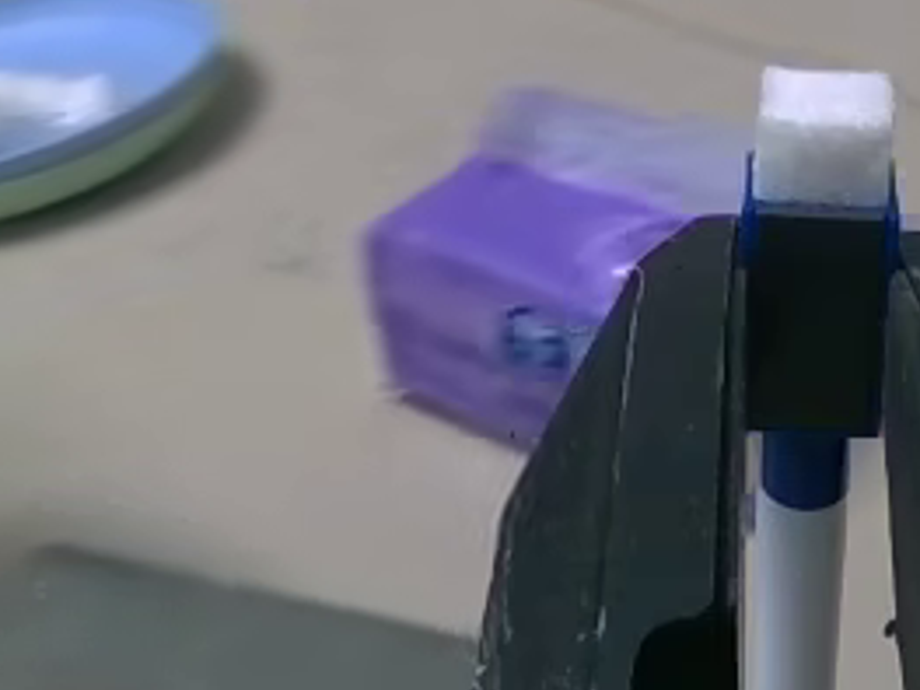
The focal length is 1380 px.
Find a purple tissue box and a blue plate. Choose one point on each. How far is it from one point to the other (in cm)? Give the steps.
Purple tissue box: at (498, 271), depth: about 37.9 cm
Blue plate: at (148, 36), depth: about 64.9 cm
Difference in the image plane: about 21.7 cm
Depth difference = 64.9 - 37.9 = 27.0 cm
Straight-line distance = sqrt(difference in the image plane^2 + depth difference^2) = sqrt(21.7^2 + 27.0^2) = 34.6 cm
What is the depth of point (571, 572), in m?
0.082
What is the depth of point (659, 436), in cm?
9.3
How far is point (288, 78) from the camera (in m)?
0.634
